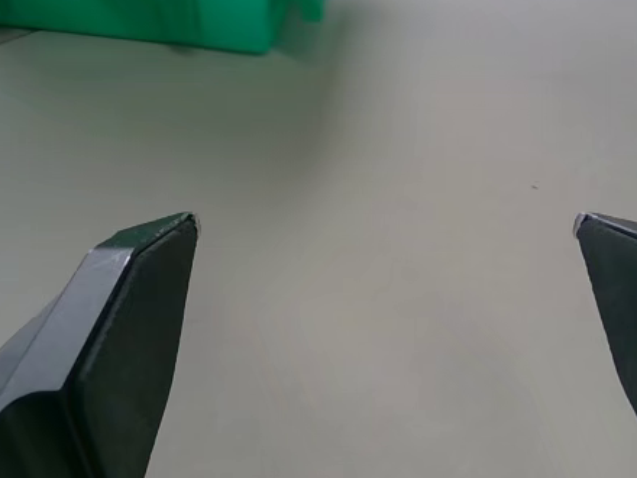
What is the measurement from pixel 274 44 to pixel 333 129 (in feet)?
0.194

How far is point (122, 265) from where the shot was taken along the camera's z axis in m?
0.075

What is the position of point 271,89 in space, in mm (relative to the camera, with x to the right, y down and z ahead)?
(-18, -59, 222)

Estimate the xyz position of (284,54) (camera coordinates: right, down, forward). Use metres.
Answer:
(-0.014, -0.078, 0.237)

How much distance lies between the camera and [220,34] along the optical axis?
0.762 ft

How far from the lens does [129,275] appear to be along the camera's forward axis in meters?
0.074

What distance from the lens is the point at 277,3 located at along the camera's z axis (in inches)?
8.97

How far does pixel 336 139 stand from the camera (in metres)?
0.205

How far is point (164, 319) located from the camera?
8.8cm

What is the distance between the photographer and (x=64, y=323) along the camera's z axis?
0.222 ft

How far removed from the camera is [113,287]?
7.2 centimetres

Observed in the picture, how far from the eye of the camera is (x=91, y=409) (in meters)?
0.065

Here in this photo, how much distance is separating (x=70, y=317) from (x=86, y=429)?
0.042 feet

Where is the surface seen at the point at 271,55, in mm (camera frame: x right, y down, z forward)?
(-20, -77, 237)
